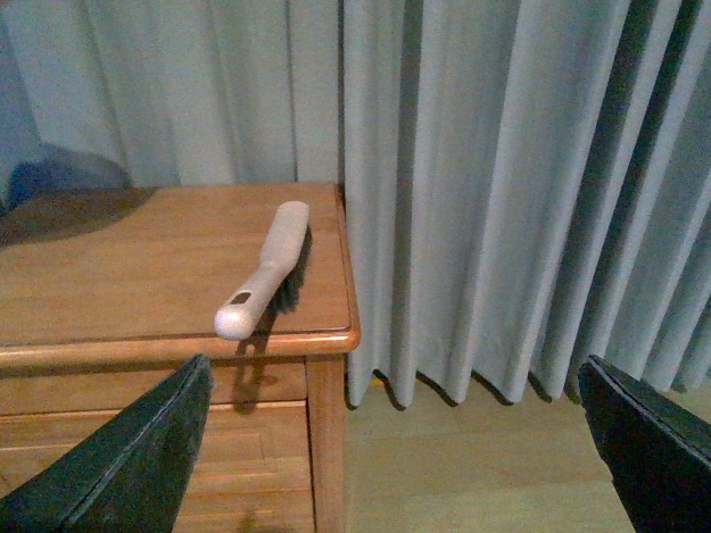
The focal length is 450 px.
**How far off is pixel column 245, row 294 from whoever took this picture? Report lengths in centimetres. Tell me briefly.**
Roughly 32.2 cm.

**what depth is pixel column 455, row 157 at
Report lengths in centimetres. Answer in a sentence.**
It's 75.9 cm away.

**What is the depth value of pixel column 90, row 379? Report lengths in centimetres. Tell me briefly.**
About 43.7 cm.

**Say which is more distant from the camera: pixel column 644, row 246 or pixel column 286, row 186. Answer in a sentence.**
Pixel column 644, row 246 is further away.

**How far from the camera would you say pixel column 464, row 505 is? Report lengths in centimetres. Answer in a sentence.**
The depth is 81.1 cm.

